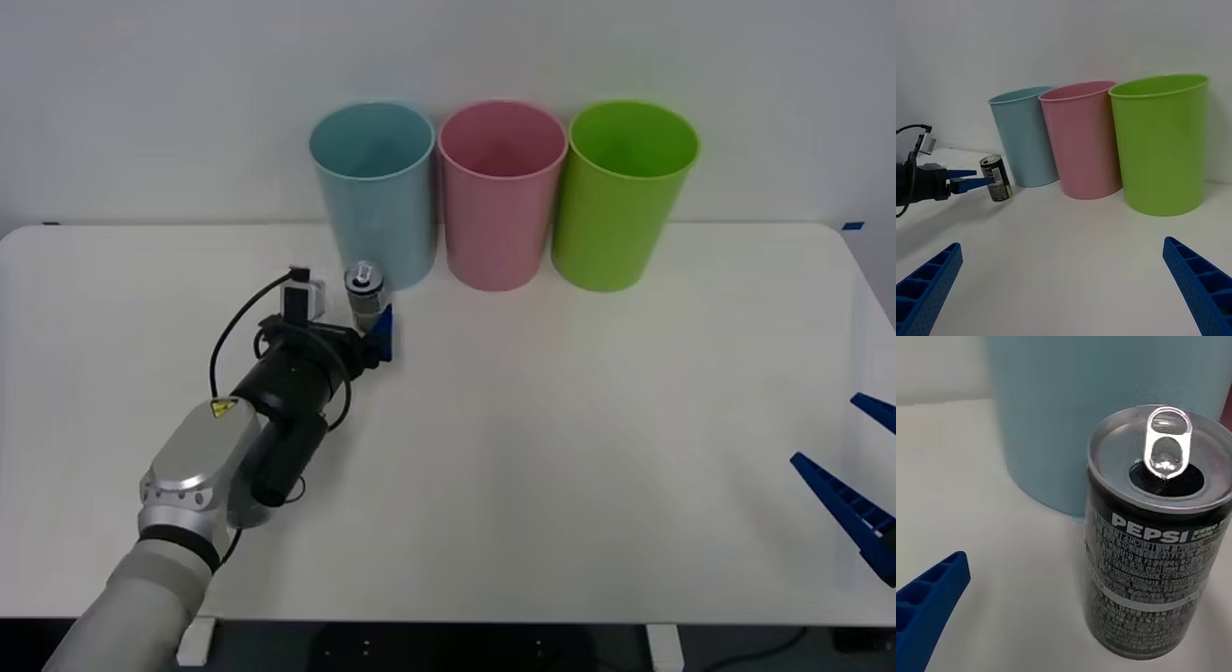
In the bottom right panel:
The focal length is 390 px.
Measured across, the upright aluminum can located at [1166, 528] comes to 48mm.
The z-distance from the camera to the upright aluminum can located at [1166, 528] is 114mm.
